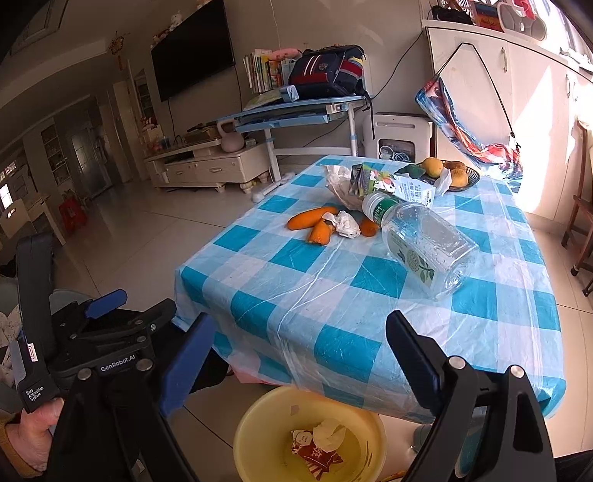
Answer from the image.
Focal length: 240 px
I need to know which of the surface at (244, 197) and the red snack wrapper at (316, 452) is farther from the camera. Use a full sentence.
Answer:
Between the surface at (244, 197) and the red snack wrapper at (316, 452), the more distant from the lens is the surface at (244, 197).
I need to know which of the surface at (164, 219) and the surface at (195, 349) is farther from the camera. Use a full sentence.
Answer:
Between the surface at (164, 219) and the surface at (195, 349), the more distant from the lens is the surface at (164, 219).
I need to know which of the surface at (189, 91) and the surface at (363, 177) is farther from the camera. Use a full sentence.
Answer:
Between the surface at (189, 91) and the surface at (363, 177), the more distant from the lens is the surface at (189, 91).
